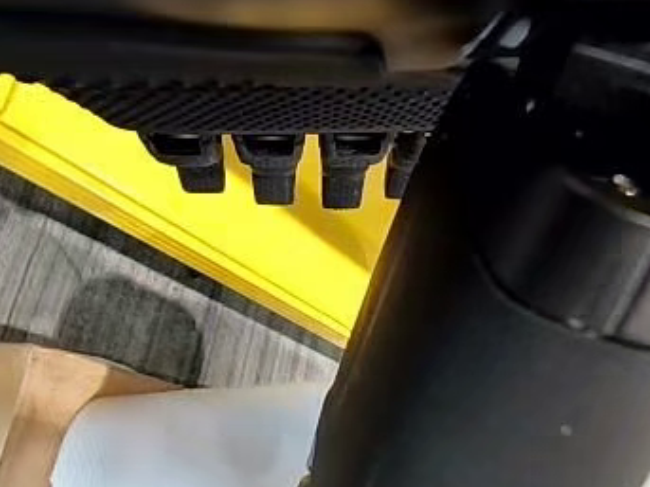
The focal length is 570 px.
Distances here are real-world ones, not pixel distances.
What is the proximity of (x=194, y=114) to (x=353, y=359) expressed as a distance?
0.146 feet

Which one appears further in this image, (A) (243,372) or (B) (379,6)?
(A) (243,372)

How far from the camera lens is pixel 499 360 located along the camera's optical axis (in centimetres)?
6.5

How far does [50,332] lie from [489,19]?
24.35 inches

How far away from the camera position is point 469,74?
0.220 feet

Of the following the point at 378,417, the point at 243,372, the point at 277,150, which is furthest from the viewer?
the point at 243,372

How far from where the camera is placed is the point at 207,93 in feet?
0.270

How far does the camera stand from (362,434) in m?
0.080

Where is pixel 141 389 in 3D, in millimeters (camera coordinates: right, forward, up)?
(-156, 486, -124)

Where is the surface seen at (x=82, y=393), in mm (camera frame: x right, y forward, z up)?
(-194, 456, -120)

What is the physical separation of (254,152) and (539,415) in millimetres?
93

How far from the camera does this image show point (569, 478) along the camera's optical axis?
7.0 cm

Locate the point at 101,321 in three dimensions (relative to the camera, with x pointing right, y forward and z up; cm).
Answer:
(-24.6, 62.8, -8.6)

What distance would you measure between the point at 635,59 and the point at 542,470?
4.8 centimetres

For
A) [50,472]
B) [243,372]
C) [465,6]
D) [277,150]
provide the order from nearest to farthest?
[465,6]
[277,150]
[50,472]
[243,372]

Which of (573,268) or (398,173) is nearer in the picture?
(573,268)

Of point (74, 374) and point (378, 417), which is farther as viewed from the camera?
point (74, 374)

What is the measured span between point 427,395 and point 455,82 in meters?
0.041

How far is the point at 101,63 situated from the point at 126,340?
63.2 centimetres

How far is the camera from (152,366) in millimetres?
675

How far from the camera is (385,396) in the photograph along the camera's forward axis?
76 mm

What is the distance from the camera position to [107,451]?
1.369 feet

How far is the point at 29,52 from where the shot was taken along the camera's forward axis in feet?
0.209
